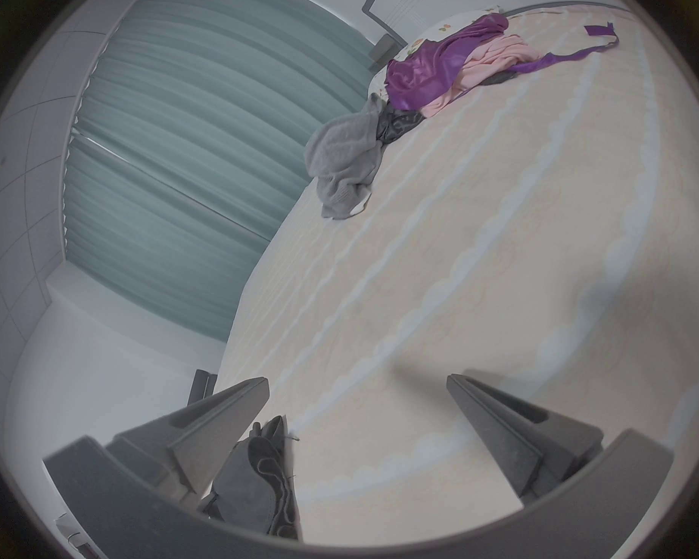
Which of the surface at 226,318 or the surface at 259,232 is the shorter distance from the camera? -> surface at 259,232
Could you tell me how far apart the surface at 290,191 and the surface at 267,194 really are, in meters? -> 0.17
Camera-wise, the surface at 287,204 or the surface at 517,210, which is closer? -> surface at 517,210
Say the depth of the surface at 290,191. Give it in meters. -> 1.37
i need the depth for the surface at 411,293
Give it in meters. -> 0.15
